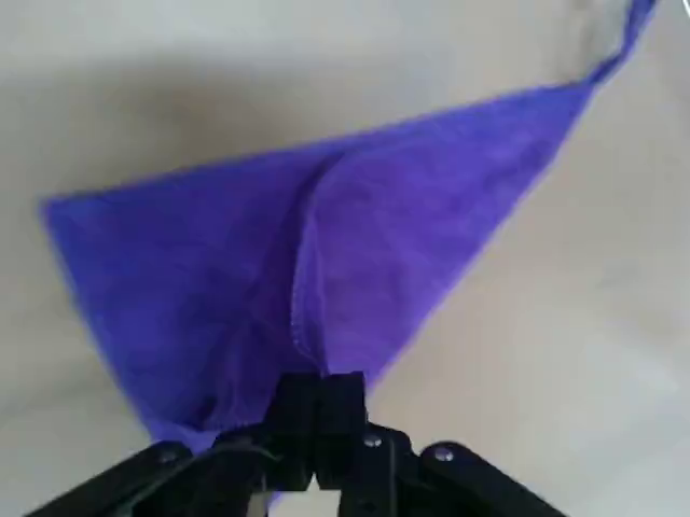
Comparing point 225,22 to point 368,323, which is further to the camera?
point 368,323

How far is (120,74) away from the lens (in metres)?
0.166

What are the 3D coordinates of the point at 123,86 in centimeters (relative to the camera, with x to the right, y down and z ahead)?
(-9.1, -7.2, 16.8)

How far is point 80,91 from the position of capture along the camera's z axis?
0.164m

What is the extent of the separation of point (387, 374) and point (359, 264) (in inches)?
3.58

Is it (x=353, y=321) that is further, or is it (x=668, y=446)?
(x=668, y=446)

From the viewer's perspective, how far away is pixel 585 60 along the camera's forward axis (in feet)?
0.741

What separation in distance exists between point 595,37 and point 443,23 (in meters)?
0.092

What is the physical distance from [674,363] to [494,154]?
0.316 m

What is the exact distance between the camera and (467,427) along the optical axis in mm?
335

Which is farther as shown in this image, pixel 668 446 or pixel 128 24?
pixel 668 446

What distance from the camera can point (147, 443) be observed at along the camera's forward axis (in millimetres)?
248

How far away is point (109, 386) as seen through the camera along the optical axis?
224 mm

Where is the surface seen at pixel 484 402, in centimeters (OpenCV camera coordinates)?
(10.8, 11.0, 32.8)

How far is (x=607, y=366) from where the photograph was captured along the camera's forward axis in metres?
0.358

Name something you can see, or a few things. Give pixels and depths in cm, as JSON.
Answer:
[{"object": "towel", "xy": [356, 247], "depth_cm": 22.9}]

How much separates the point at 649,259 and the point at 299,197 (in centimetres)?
27.6

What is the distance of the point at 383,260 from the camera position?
23.8 centimetres
